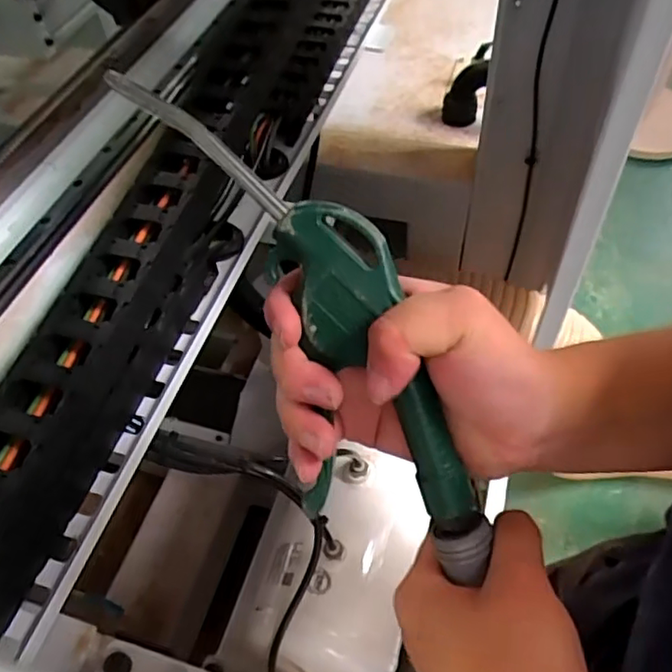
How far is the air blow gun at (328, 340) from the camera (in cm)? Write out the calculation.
Edges: (108, 72), (477, 586)
Physical size ~ 27.6 cm
Size in the image = sqrt((477 - 108)**2 + (586 - 72)**2) = 633 px
Focal length ~ 590 px
Depth = focal length * physical size / size in the image = 590 * 27.6 / 633 = 25.7 cm
